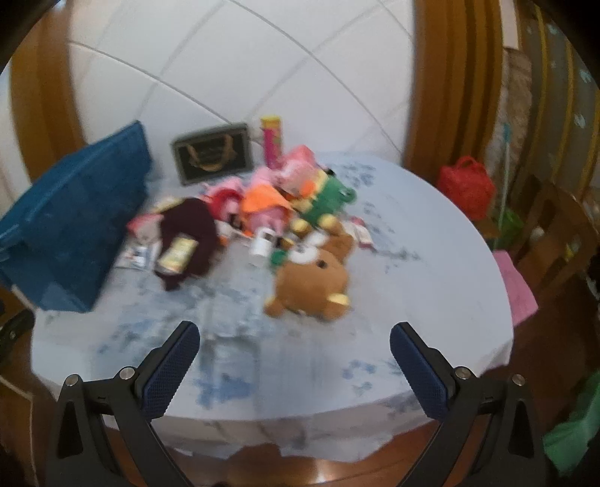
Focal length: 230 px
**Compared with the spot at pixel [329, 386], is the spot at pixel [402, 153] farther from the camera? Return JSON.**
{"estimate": true}

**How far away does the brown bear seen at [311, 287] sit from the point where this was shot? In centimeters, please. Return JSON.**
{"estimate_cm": 33.6}

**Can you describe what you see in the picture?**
A round table with a pale patterned cloth holds a pile of plush toys and small items, with a blue fabric container on the left and a dark box with a handle at the back.

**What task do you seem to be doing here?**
I seem to be getting ready to pick up or sort the soft toys and other items on the table.

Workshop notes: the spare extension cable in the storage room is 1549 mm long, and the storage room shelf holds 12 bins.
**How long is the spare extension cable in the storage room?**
1549 mm

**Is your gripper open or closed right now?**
Open

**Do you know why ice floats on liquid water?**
Ice floats because it is less dense than liquid water.

